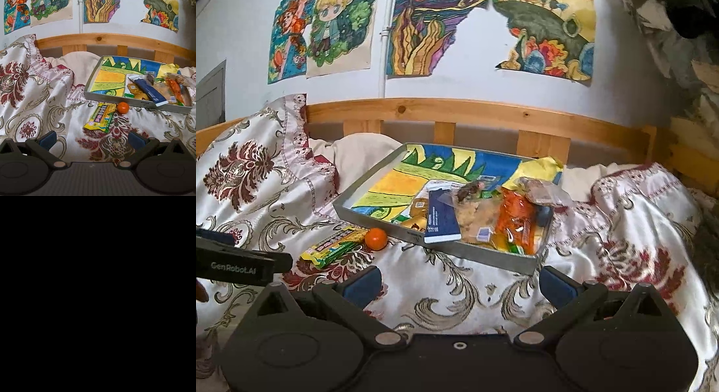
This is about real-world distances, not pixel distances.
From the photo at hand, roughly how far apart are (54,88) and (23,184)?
0.954 feet

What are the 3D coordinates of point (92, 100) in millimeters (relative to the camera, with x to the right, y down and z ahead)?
(-16, 8, 356)

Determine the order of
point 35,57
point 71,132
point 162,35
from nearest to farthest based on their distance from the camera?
point 71,132, point 35,57, point 162,35

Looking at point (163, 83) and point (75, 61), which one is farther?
point (75, 61)

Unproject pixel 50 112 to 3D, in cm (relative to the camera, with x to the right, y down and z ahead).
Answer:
(-11.8, 3.5, 26.1)

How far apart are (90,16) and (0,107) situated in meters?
0.544

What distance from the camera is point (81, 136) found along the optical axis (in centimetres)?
23.5

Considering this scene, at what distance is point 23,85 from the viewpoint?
0.307m

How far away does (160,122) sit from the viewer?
26.4 cm

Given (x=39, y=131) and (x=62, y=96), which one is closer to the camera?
(x=39, y=131)

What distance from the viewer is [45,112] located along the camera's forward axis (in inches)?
9.52

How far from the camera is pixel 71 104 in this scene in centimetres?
34.2

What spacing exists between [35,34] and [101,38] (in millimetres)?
333

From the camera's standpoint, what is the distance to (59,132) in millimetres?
240

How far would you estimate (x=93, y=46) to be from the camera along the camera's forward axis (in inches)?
19.32

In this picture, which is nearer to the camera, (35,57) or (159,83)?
(159,83)

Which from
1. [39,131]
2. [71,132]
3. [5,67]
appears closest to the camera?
[39,131]

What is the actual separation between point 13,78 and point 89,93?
0.808ft

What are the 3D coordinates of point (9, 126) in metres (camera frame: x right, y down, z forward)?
(-0.217, 0.067, 0.205)

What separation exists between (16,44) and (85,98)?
14.39 inches

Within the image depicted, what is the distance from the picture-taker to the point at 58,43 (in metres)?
0.477

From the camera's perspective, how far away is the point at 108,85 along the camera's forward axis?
39.8 centimetres

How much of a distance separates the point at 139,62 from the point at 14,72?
0.492 metres
